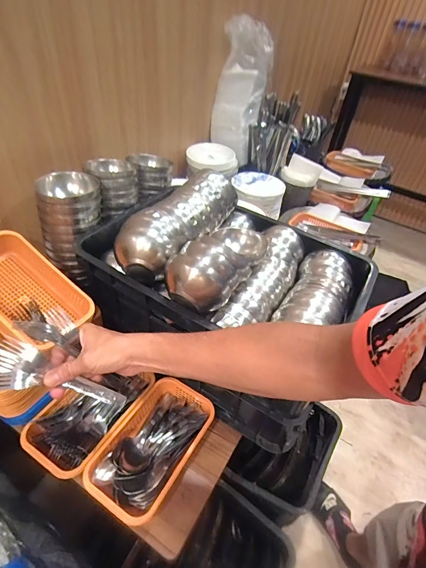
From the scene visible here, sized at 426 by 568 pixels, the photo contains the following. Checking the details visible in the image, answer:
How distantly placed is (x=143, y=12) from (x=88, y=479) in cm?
98.3

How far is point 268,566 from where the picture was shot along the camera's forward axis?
829mm

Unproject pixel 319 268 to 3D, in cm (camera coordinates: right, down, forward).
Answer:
(21.6, -3.1, 66.7)

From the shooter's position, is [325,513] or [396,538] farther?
[325,513]

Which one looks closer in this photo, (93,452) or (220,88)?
(93,452)

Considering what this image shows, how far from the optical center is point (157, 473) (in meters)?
0.533

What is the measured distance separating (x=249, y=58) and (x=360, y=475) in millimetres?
1588

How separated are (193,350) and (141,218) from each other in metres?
0.266

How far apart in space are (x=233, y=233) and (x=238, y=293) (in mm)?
141

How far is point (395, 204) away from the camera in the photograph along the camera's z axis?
2275mm

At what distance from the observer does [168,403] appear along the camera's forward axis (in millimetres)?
655

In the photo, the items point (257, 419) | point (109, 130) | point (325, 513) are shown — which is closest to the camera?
point (257, 419)

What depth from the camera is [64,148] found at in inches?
28.05

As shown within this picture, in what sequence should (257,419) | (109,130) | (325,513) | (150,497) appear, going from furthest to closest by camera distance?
(325,513), (109,130), (257,419), (150,497)

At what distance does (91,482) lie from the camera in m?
0.514

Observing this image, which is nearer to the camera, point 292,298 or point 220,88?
point 292,298

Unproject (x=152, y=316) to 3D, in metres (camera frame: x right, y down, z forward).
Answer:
(-0.107, 0.057, 0.579)

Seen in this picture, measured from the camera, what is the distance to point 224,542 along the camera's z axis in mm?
846

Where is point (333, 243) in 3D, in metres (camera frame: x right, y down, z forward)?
(0.367, -0.123, 1.003)

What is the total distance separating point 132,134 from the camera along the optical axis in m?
0.887

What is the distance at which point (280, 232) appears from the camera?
0.724 m

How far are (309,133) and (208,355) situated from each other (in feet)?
4.292

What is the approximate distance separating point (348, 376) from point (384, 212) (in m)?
2.447
